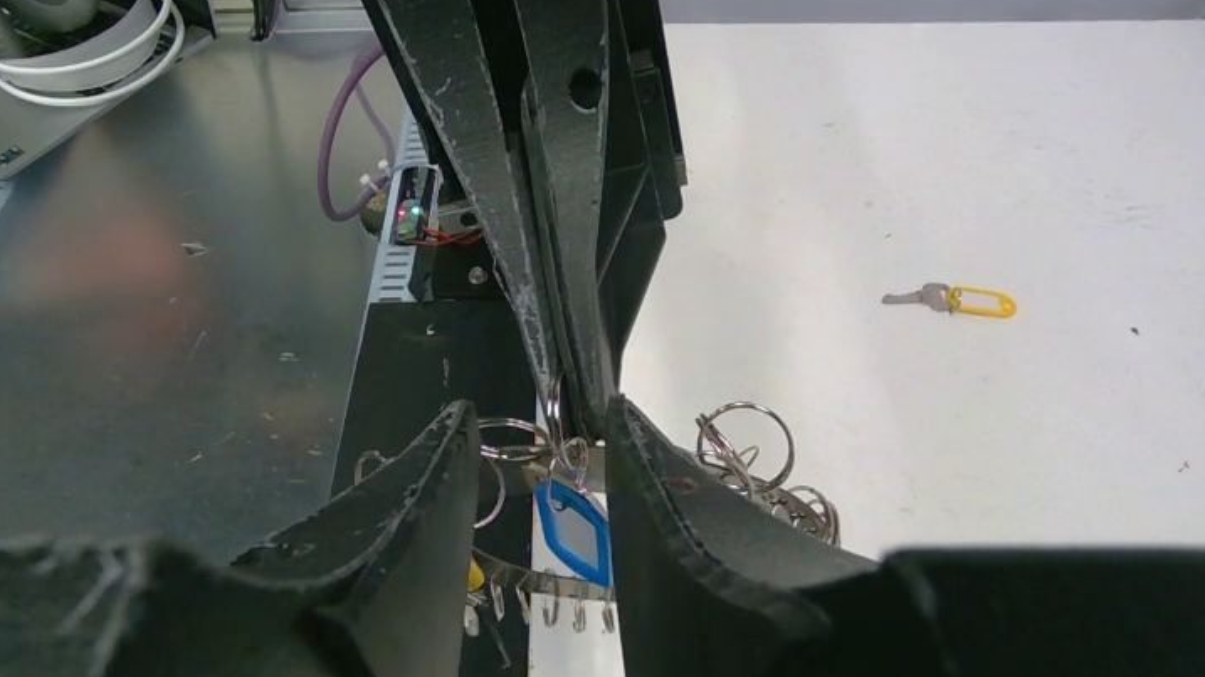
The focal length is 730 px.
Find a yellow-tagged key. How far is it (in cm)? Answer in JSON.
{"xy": [968, 299], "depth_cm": 51.9}
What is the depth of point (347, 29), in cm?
73.2
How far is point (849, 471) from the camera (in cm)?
44.7
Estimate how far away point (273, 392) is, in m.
0.494
